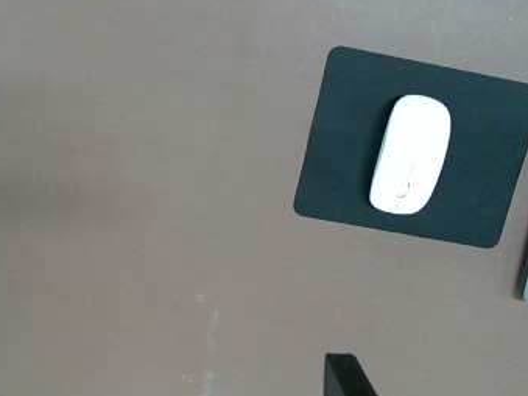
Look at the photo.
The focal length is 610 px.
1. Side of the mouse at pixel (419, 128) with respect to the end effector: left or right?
right
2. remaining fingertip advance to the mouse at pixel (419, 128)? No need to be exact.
approximately 15 in
